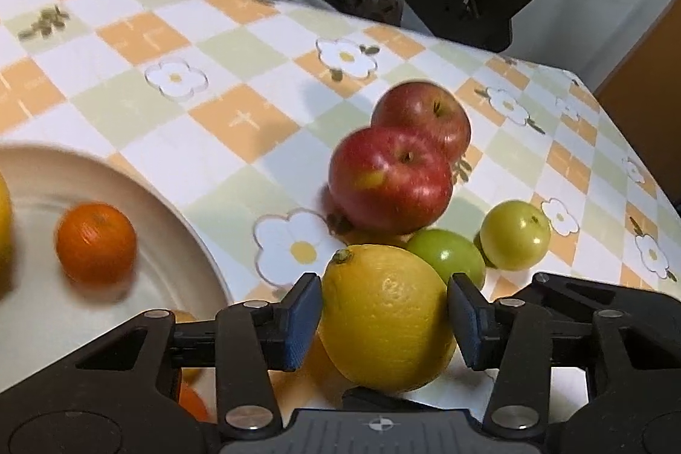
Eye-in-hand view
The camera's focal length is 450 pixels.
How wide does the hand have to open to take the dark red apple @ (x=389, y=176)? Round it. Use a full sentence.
To grasp the dark red apple @ (x=389, y=176), the gripper must open about 7cm.
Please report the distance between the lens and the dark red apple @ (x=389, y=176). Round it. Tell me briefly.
The scene depth at the dark red apple @ (x=389, y=176) is 23cm.
